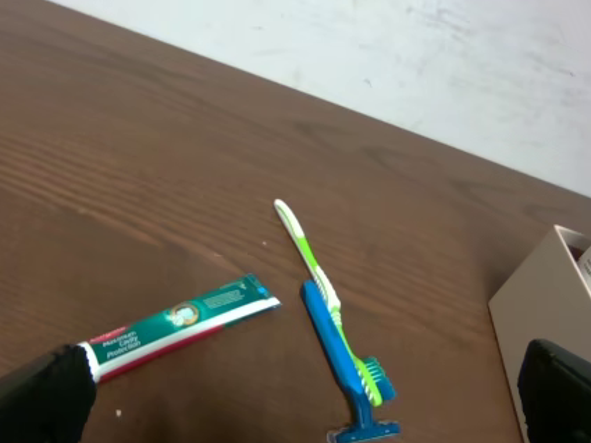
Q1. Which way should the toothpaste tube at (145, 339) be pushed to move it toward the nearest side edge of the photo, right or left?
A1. Left.

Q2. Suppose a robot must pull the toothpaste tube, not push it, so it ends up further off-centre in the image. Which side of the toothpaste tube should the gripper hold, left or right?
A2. Left.

